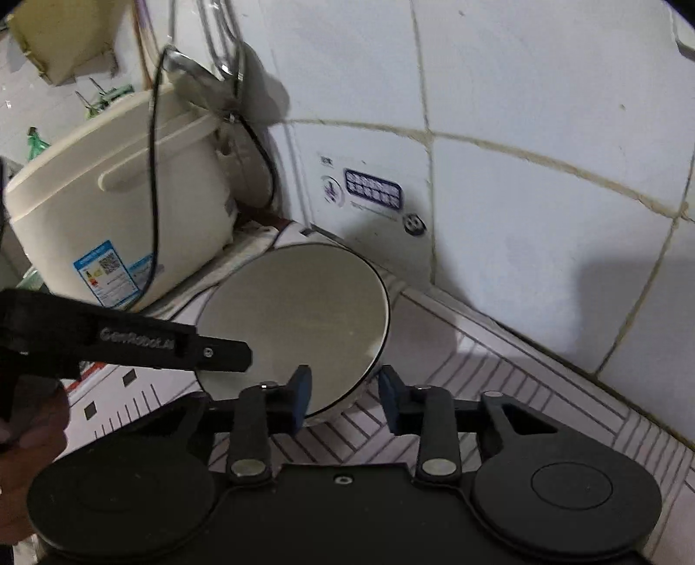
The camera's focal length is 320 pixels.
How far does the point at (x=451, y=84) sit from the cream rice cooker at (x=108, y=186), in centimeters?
26.5 cm
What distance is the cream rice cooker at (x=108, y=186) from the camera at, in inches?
8.2 in
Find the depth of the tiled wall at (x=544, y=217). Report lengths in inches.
5.8 in
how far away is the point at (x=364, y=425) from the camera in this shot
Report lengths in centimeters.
18.3 cm
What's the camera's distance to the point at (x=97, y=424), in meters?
0.208 m
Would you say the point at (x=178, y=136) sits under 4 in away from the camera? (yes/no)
No
